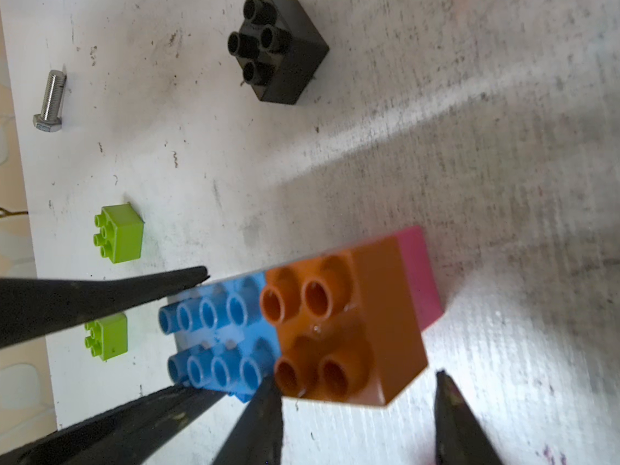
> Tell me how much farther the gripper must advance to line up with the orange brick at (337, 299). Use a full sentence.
To be level with the orange brick at (337, 299), the gripper must still advance 0.6 cm.
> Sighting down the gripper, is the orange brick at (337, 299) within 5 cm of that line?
Yes
